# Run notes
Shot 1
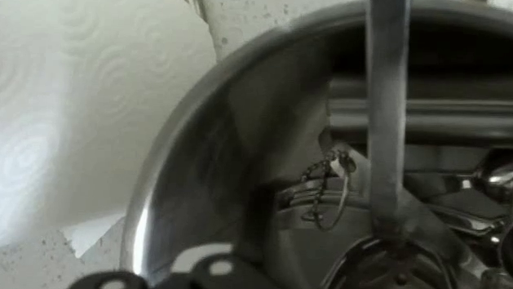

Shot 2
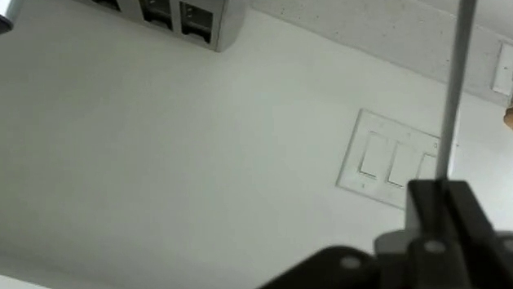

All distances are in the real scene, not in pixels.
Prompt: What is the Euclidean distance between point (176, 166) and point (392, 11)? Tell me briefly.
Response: The distance from point (176, 166) to point (392, 11) is 39.5 cm.

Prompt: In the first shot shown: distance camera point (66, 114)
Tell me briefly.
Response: The z-distance from the camera to point (66, 114) is 20.0 cm.

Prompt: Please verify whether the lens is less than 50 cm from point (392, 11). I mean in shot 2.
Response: No

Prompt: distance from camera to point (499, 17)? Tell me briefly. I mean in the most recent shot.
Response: Point (499, 17) lies at roughly 89.1 cm from the camera.

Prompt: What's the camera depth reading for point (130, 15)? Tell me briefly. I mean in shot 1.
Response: Point (130, 15) sits 22.4 cm from the camera.

